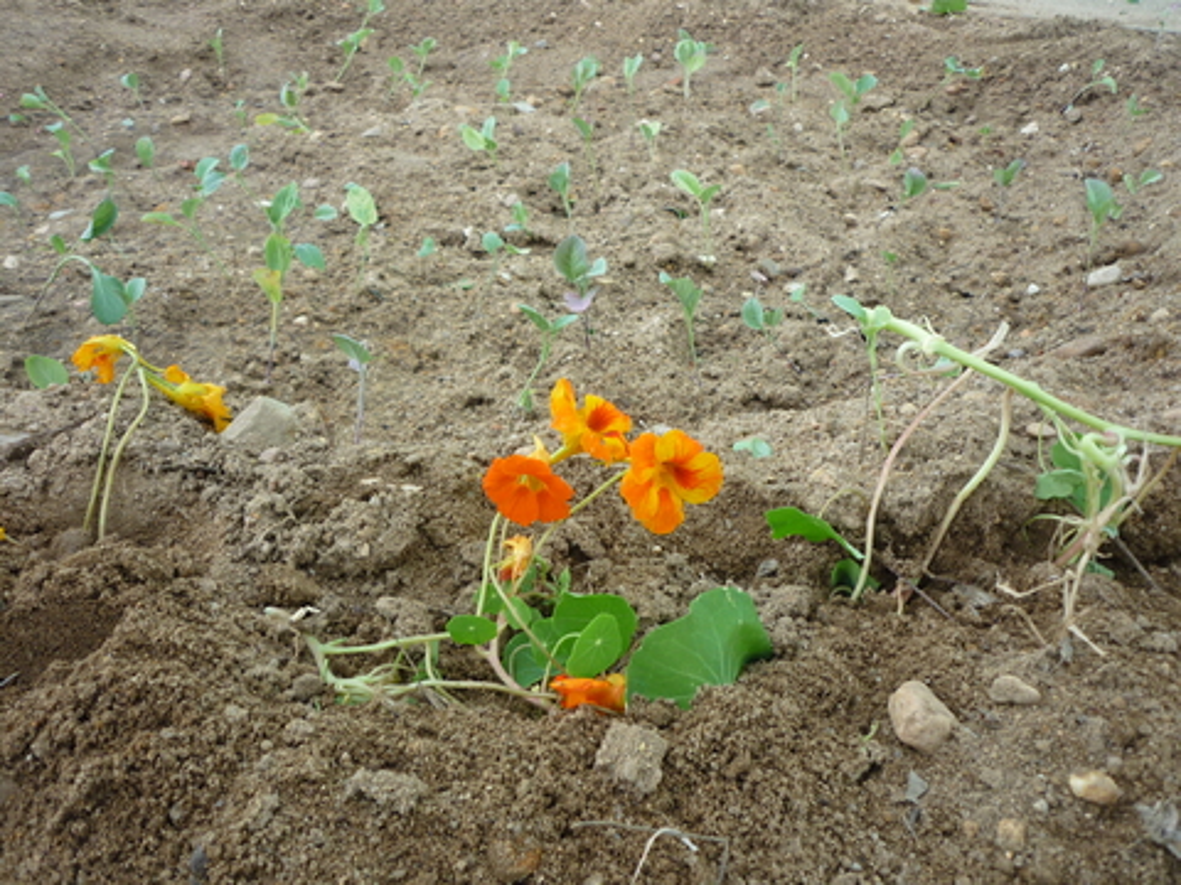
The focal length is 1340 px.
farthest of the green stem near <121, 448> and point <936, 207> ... point <936, 207>
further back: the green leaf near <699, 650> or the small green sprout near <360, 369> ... the small green sprout
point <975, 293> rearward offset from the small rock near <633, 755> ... 489mm
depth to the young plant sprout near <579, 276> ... 928mm
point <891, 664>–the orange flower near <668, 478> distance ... 151mm
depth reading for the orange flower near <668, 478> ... 677mm
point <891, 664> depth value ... 687mm
